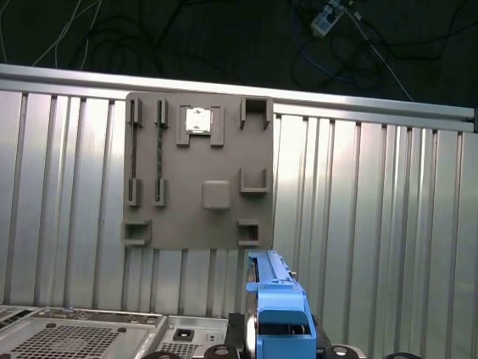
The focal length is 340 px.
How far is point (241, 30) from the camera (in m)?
1.270
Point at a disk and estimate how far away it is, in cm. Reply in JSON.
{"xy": [276, 316], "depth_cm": 11.4}
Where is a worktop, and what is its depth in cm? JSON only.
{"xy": [386, 214], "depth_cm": 48.1}
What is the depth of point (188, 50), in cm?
126.6
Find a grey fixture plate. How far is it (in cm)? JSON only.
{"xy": [201, 171], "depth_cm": 46.3}
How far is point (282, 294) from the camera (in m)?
0.123
